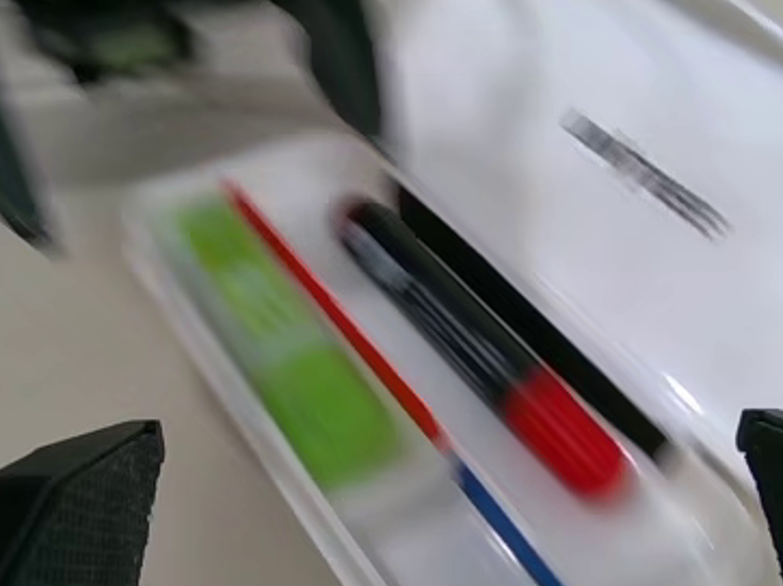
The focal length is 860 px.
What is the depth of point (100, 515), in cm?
8.2
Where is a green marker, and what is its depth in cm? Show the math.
Position in the image: (314, 392)
Opposite edges: (237, 362), (314, 310)
Size in the image = √((314 - 237)² + (362 - 310)²) = 93 px
Physical size ≈ 2.7 cm
Depth = focal length · physical size / size in the image = 860 · 2.7 / 93 = 25.0 cm
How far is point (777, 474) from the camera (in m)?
0.10
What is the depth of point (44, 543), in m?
0.07
